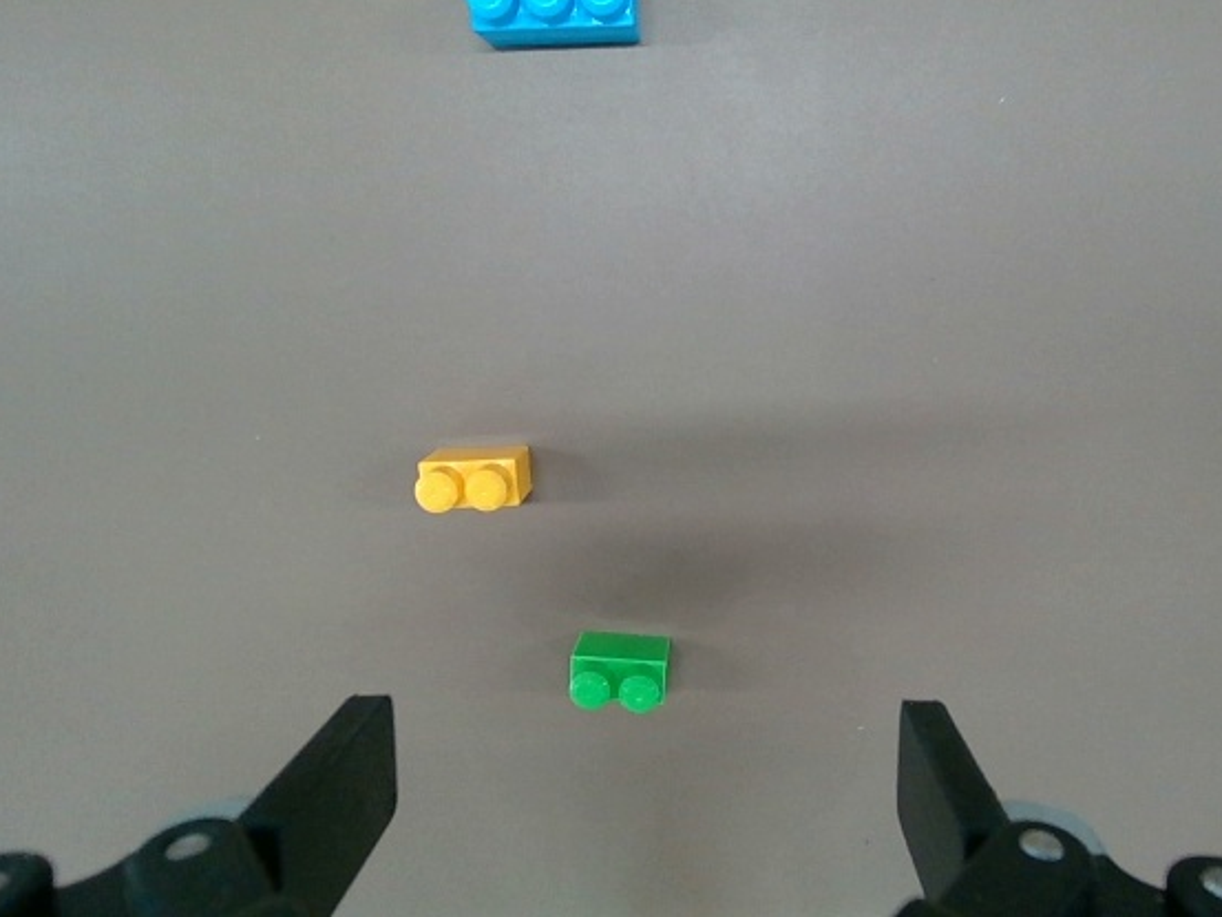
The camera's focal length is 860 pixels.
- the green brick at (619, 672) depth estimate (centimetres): 56.2
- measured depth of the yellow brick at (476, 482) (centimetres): 52.4
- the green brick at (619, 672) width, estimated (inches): 2.5
